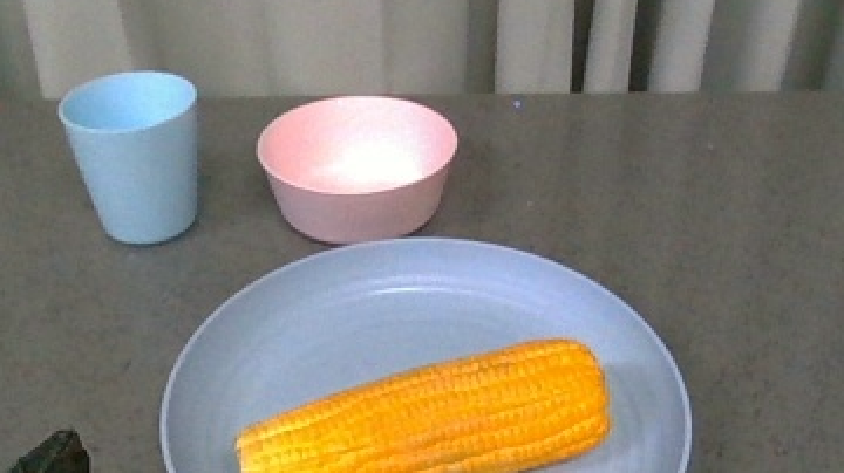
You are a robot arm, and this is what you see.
Q: Identify the corn and give its position relative to the camera as x, y, z in inches, using the axes x right, y down, z forward.
A: (1.4, 2.7, 14.5)
